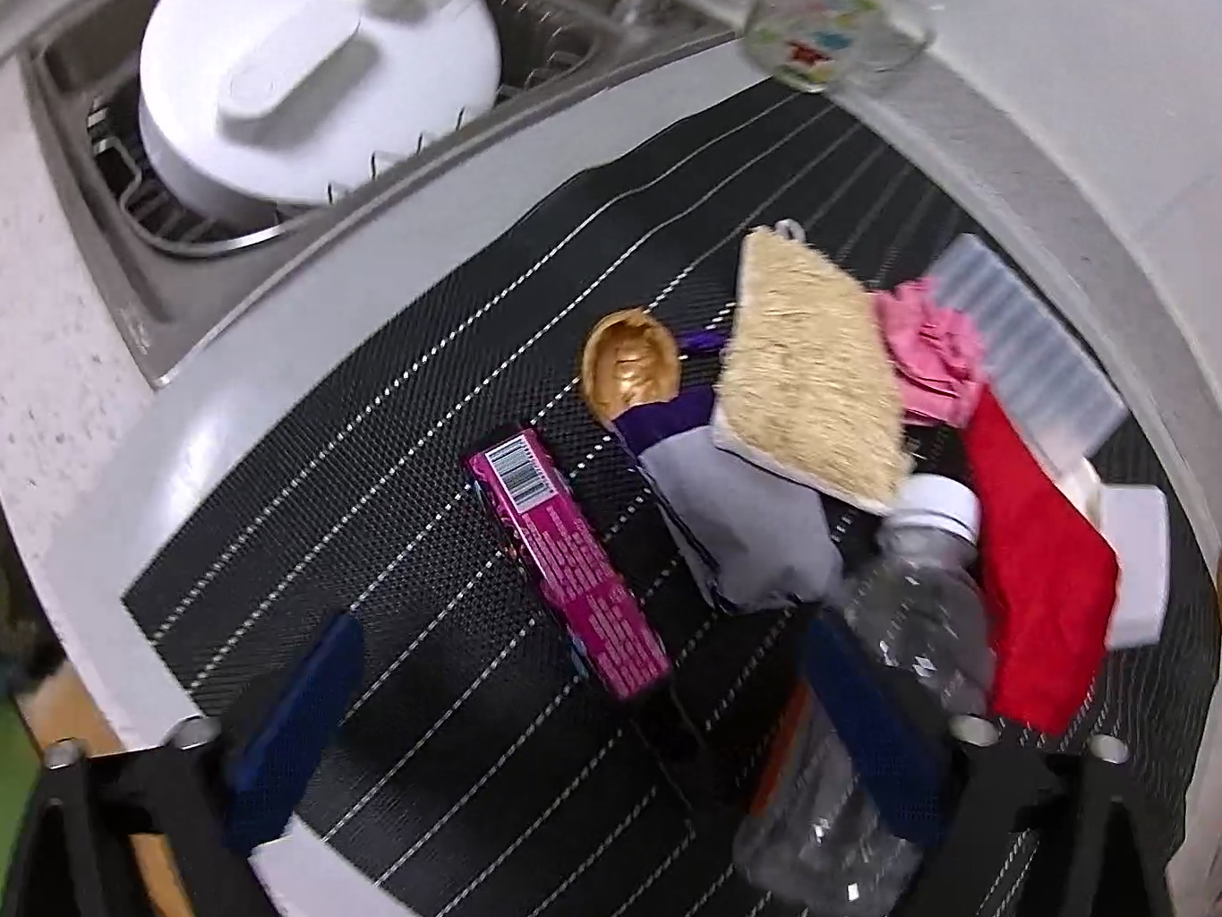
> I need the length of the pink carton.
2.9 in
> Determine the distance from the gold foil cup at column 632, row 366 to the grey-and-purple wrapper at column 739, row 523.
2.2 in
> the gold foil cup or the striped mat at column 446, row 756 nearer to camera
The striped mat
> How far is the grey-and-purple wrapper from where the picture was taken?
5.8 in
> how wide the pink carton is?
0.7 in
